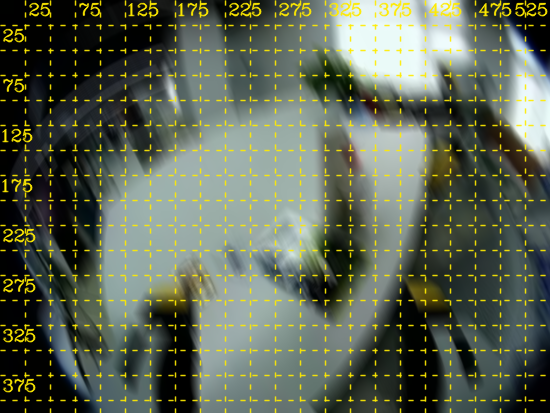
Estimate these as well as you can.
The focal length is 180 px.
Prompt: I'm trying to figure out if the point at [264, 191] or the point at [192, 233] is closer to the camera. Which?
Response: the point at [192, 233]

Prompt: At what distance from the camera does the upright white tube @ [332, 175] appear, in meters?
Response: 0.224 metres

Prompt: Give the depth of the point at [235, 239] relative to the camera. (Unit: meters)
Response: 0.322 metres

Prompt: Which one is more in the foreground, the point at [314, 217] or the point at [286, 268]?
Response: the point at [286, 268]

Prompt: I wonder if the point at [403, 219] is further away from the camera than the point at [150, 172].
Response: no

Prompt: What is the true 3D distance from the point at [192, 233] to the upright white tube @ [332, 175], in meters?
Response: 0.302 metres

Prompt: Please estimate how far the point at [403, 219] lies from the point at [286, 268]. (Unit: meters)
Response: 0.244 metres

